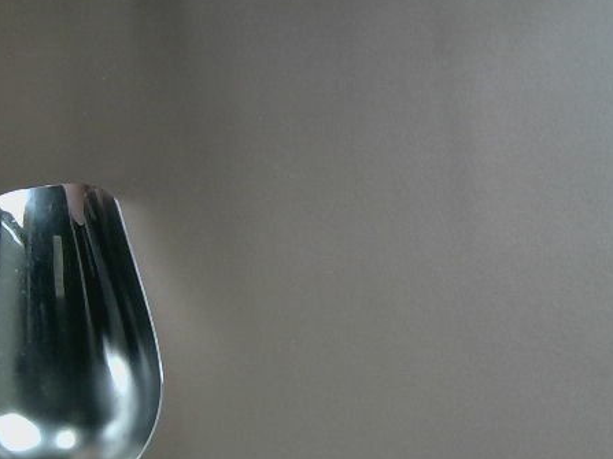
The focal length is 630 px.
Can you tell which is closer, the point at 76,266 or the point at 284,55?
the point at 76,266

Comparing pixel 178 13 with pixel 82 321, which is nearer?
pixel 82 321

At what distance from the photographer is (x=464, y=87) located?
336 millimetres

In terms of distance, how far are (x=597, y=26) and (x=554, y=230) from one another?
0.112 m

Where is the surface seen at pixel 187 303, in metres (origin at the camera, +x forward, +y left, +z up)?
(0.322, 0.060, -0.038)

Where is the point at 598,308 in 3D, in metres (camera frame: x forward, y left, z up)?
(0.333, -0.156, -0.043)

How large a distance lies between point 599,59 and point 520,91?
0.048 metres

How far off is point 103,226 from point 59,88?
7.8 centimetres

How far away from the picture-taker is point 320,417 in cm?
32.2

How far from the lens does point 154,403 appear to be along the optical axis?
0.279 meters

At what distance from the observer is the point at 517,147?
33.6 centimetres

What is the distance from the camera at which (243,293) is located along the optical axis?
0.323 m

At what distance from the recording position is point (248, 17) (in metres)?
0.331

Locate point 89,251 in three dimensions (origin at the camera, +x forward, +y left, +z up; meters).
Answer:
(0.303, 0.102, -0.011)

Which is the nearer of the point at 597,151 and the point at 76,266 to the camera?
the point at 76,266

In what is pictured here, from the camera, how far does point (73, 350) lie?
296 mm

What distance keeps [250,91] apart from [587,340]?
0.221 m

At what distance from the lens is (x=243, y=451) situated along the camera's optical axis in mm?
319

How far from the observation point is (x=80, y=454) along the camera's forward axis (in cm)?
28.9

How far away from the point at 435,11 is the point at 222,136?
0.424ft

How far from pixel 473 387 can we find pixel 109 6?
27.0cm
